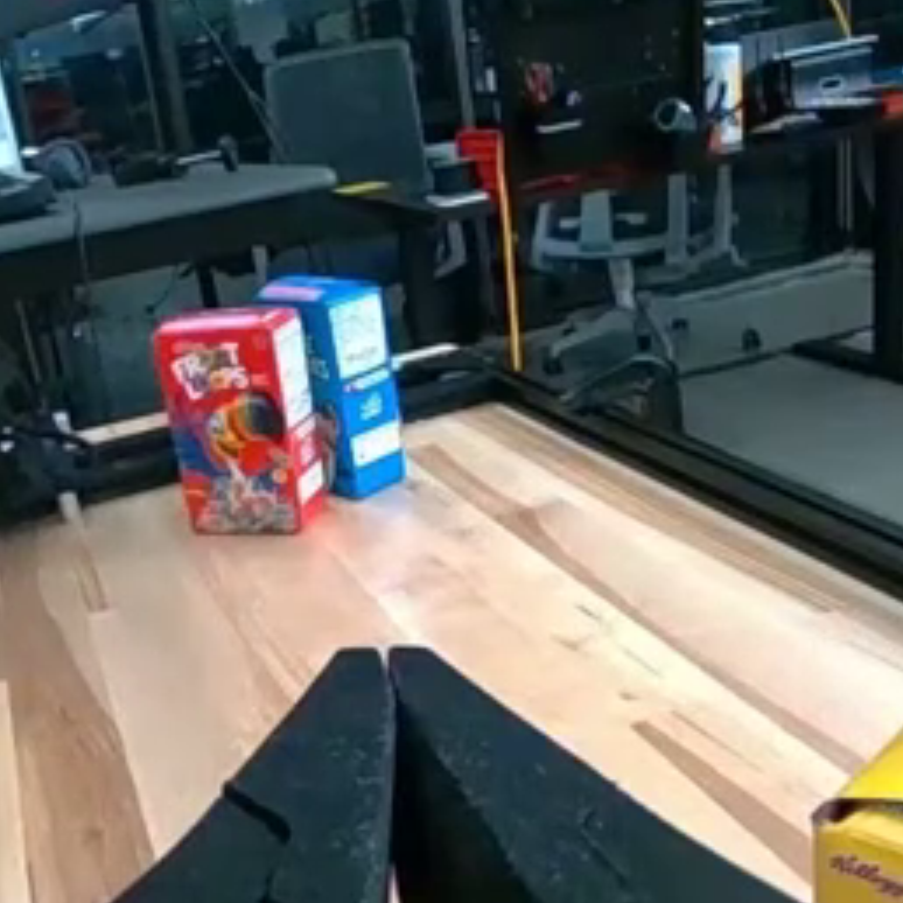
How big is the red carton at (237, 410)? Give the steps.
Real size ≈ 12.8 cm
Endpoints: (222, 308), (256, 530)
Size in pixels = √((256 - 222)² + (530 - 308)²) = 225 px
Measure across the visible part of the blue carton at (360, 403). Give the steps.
Real size ≈ 13.1 cm
Endpoints: (312, 278), (390, 480)
Size in pixels = √((390 - 312)² + (480 - 278)²) = 217 px
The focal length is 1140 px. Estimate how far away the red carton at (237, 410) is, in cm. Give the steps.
Depth = focal length × real size / size in pixels = 1140 × 12.8 / 225 = 64.9 cm
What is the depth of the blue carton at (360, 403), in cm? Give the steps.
Depth = focal length × real size / size in pixels = 1140 × 13.1 / 217 = 68.8 cm
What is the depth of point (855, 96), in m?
2.783
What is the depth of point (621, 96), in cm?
239.8
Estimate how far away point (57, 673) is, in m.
0.542
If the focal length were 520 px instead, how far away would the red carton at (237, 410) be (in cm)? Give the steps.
Depth = focal length × real size / size in pixels = 520 × 12.8 / 225 = 29.6 cm
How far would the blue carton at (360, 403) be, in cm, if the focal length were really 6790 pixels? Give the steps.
Depth = focal length × real size / size in pixels = 6790 × 13.1 / 217 = 409.9 cm
